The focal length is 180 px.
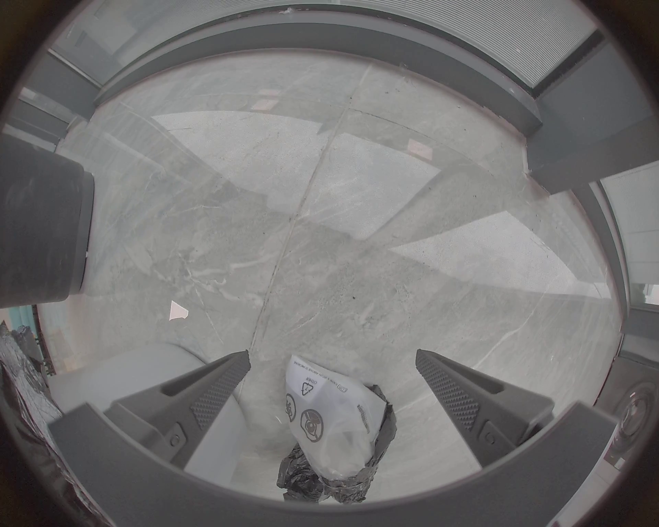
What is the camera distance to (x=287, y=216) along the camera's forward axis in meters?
0.174

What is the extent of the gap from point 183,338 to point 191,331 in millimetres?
20

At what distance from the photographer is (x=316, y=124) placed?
173 millimetres

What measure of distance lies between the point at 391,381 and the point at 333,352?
0.073 m

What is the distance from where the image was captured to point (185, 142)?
175 millimetres

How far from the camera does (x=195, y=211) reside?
0.573 feet

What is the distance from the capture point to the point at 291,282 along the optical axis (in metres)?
0.173

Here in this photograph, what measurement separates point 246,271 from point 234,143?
15.7cm

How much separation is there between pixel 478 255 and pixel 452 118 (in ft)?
0.595

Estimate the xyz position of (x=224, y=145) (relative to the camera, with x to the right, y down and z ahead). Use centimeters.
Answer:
(-13.0, -14.5, 17.5)

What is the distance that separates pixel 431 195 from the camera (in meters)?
0.169

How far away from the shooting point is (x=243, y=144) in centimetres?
17.5

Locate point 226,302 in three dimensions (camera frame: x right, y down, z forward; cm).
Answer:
(-11.1, 4.3, 17.4)

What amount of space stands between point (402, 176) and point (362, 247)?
89 millimetres

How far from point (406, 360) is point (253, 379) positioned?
0.556ft

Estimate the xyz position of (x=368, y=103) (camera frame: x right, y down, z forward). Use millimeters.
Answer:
(48, -197, 170)

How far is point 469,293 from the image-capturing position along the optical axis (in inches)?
6.51

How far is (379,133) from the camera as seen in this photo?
0.171 meters
